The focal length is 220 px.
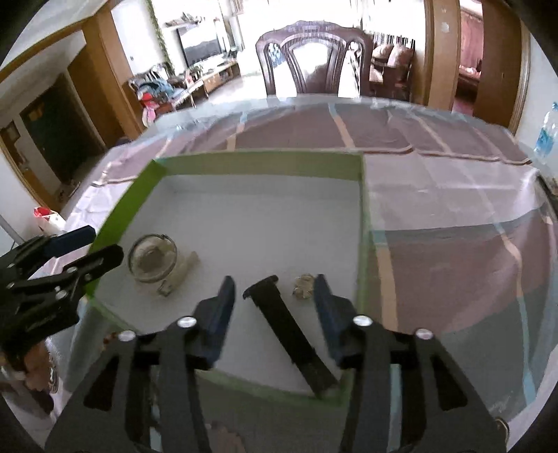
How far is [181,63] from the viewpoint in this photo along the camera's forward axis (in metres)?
2.750

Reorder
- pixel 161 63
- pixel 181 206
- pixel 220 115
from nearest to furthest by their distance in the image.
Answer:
pixel 181 206 < pixel 220 115 < pixel 161 63

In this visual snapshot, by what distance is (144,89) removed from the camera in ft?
6.680

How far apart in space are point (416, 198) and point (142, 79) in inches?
137.37

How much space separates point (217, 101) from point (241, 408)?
3627mm

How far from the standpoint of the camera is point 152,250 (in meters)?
0.210

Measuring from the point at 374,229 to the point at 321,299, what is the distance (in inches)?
5.99

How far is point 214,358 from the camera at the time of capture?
0.068 meters

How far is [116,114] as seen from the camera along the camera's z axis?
7.424 ft

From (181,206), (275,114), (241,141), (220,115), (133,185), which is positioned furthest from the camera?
(220,115)

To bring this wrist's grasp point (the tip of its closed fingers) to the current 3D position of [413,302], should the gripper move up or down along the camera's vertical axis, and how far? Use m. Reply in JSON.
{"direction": "down", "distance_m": 0.034}

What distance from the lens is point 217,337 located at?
0.075m

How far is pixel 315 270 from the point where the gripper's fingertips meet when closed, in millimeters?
81

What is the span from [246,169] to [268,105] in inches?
13.21

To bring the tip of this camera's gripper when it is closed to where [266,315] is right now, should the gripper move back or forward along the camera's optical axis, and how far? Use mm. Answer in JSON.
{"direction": "forward", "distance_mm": 24}

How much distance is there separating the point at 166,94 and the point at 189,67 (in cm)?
127.5

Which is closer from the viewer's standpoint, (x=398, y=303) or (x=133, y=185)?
(x=398, y=303)

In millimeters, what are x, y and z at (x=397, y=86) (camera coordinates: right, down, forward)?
(1280, -1495, 1630)

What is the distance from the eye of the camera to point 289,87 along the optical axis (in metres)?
0.735

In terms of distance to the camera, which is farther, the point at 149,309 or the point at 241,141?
the point at 241,141

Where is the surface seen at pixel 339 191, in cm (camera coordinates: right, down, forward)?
(6.9, -3.9, 22.7)

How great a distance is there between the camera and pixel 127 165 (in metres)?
0.435

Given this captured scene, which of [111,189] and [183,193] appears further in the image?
[111,189]

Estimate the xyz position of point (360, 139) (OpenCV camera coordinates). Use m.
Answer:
(0.144, -0.150, 0.326)

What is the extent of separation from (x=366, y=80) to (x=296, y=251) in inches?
30.05

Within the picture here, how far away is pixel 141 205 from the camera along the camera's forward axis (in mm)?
253

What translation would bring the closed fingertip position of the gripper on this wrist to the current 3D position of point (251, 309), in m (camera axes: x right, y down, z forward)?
(-0.024, 0.039, 0.057)
